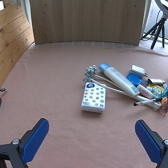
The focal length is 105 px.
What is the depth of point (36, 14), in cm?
35.9
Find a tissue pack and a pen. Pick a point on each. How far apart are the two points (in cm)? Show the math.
Tissue pack: pixel (93, 97), depth ≈ 24.6 cm
Pen: pixel (147, 102), depth ≈ 24.3 cm
Difference across the image ≈ 14.0 cm
Depth difference = 24.6 - 24.3 = 0.3 cm
Straight-line distance = √(difference across the image² + depth difference²) = √(14.0² + 0.3²) = 14.0 cm
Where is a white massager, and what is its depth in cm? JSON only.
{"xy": [91, 73], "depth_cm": 28.1}
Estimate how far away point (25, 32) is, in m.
0.419
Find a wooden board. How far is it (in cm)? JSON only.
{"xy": [88, 10], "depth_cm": 37.0}
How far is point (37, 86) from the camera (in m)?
0.299
